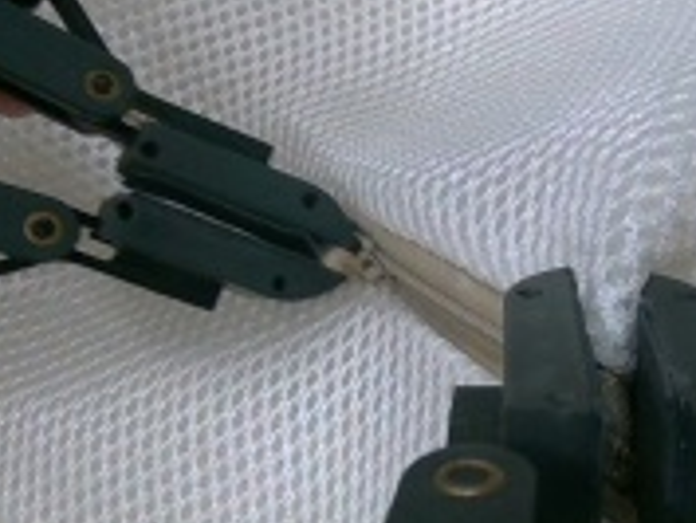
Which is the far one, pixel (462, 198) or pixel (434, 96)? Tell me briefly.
It's pixel (434, 96).
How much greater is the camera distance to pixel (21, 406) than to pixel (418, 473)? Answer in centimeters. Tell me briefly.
13 cm.
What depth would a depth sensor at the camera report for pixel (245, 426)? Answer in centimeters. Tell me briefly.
Roughly 18 cm from the viewpoint.
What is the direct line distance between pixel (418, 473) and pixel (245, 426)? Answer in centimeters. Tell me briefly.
I'd say 11 cm.
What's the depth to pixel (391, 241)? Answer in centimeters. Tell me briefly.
Somewhere near 16 cm.
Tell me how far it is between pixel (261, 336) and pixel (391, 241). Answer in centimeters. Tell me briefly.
Around 4 cm.
